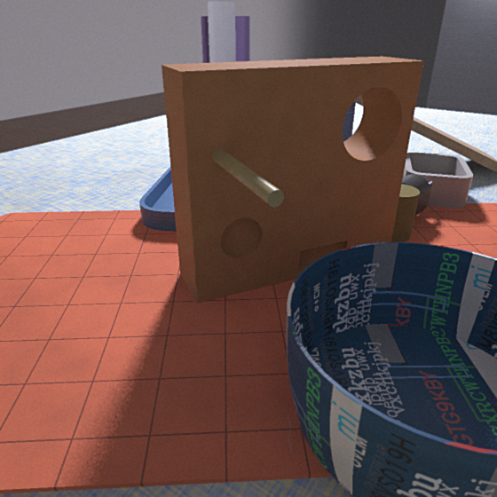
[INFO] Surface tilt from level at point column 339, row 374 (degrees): 0
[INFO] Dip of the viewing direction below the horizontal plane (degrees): 28
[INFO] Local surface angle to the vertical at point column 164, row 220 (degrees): 0
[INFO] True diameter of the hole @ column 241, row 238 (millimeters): 26
